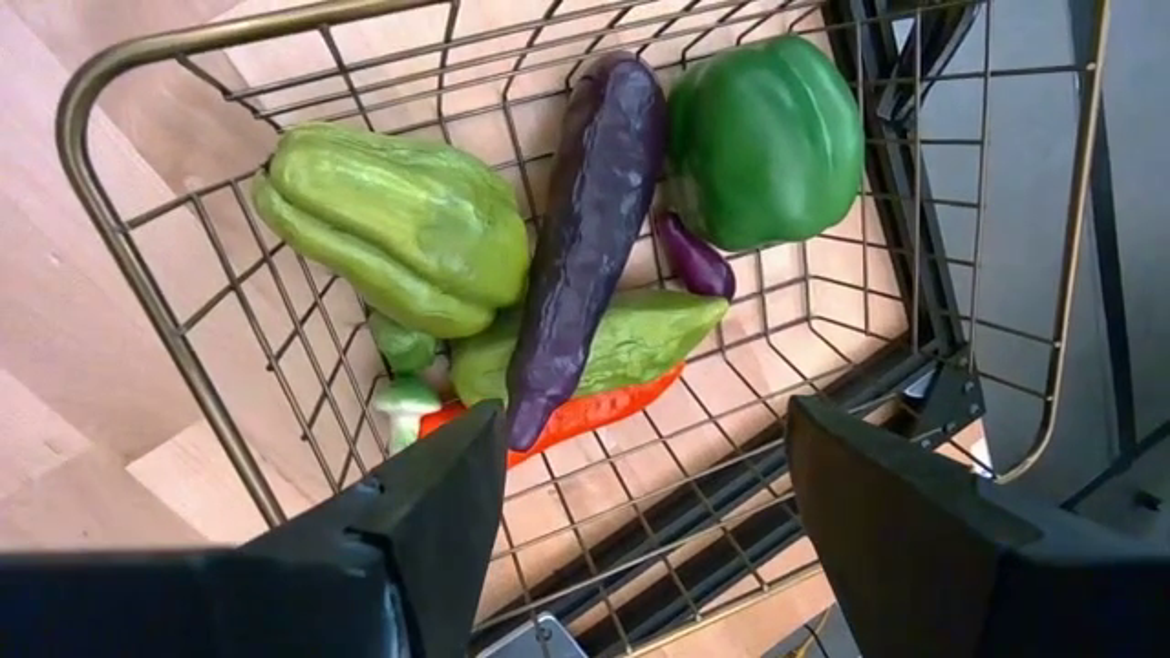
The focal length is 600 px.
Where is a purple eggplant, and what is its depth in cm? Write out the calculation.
Pixel: (611, 152)
Endpoints: (550, 416), (633, 56)
Size in pixels = sqrt((633 - 550)^2 + (416 - 56)^2) = 369 px
Actual size: about 14.4 cm
Depth = focal length * actual size / size in pixels = 600 * 14.4 / 369 = 23.4 cm
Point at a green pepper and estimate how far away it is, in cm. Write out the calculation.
Pixel: (765, 154)
Endpoints: (746, 49), (778, 240)
Size in pixels = sqrt((778 - 746)^2 + (240 - 49)^2) = 194 px
Actual size: about 7.5 cm
Depth = focal length * actual size / size in pixels = 600 * 7.5 / 194 = 23.2 cm
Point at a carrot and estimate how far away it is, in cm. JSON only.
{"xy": [595, 410], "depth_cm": 29.4}
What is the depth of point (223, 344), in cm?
25.3
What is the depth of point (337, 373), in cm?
27.1
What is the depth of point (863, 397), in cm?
35.6
